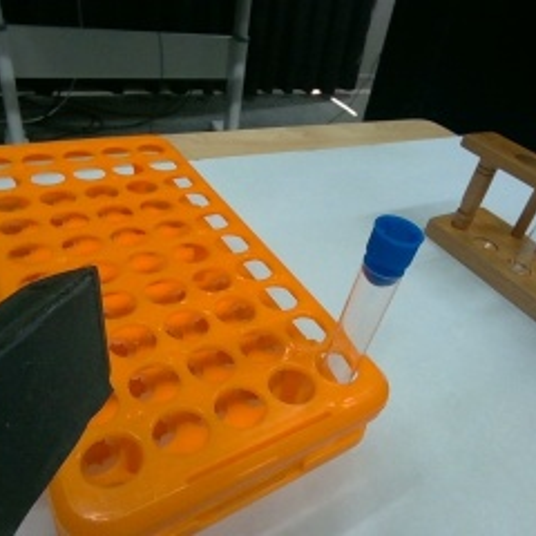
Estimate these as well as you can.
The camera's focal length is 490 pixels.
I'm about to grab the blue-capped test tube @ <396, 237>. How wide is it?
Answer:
~0.6 inches
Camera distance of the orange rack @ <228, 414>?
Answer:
~6.9 inches
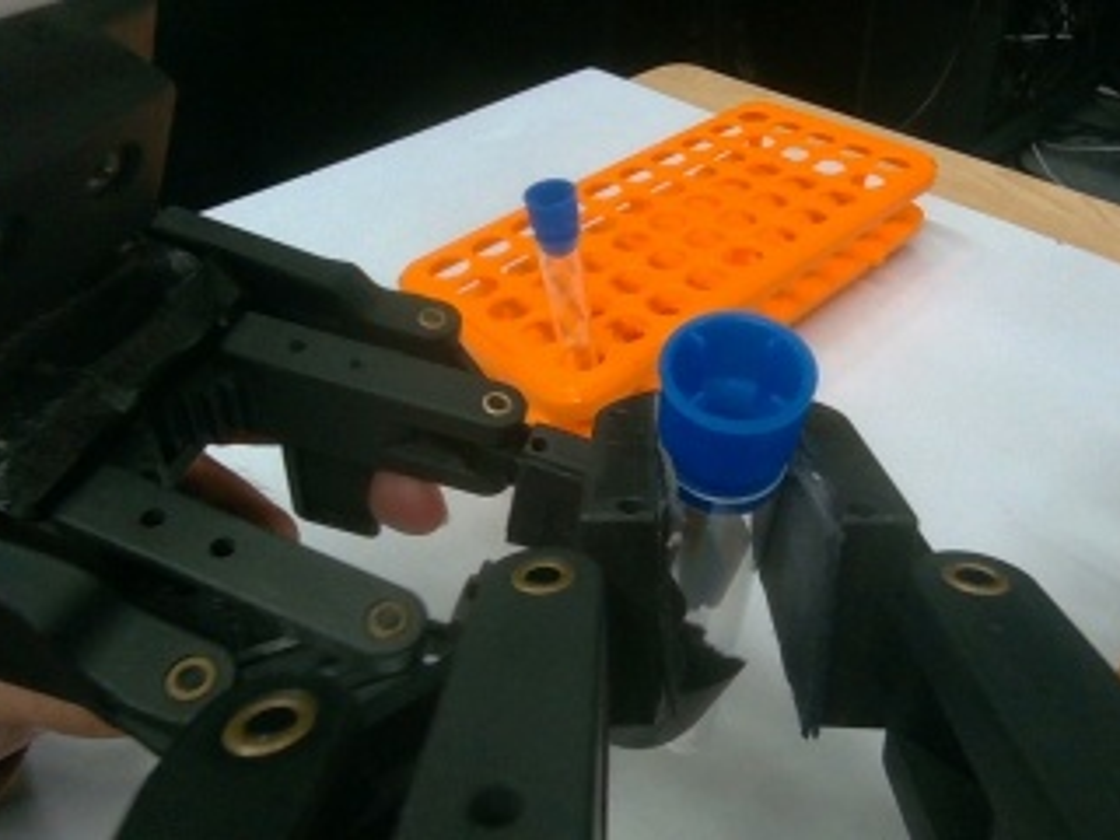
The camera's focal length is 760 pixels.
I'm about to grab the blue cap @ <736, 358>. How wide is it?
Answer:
~0.5 inches
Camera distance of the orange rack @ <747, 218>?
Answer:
~13.7 inches
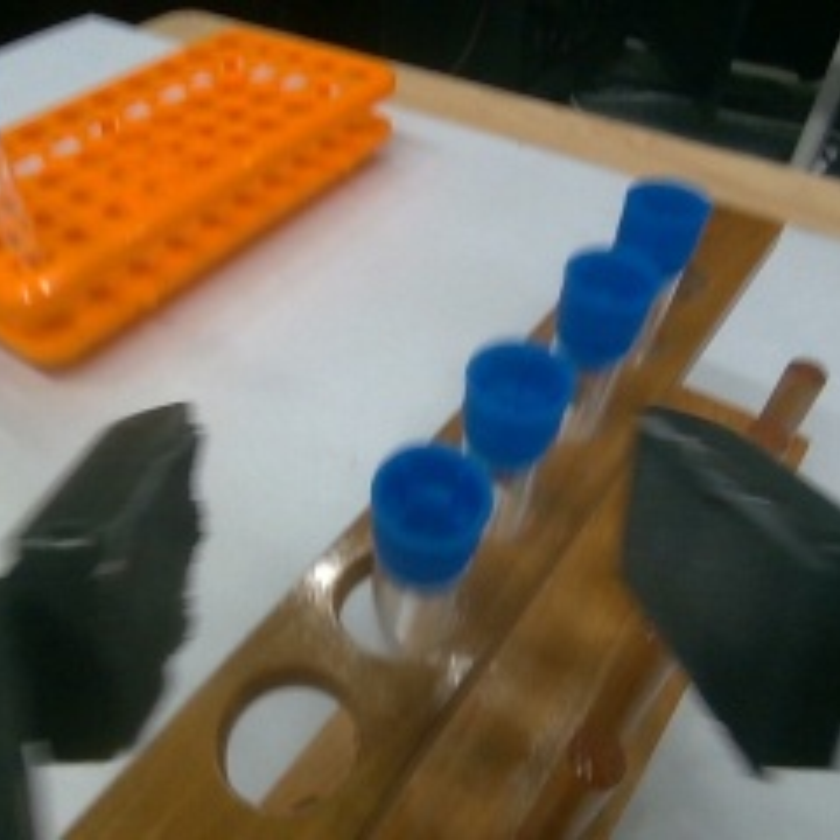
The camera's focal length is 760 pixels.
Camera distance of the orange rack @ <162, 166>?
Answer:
~13.0 inches
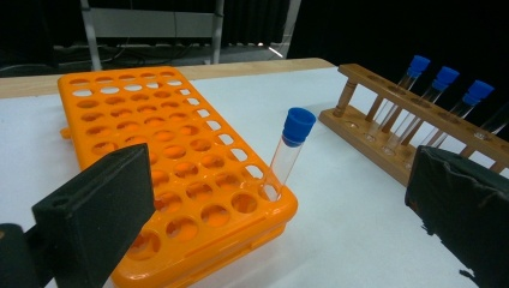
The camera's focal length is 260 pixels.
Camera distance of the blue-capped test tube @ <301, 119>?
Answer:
~5.9 inches
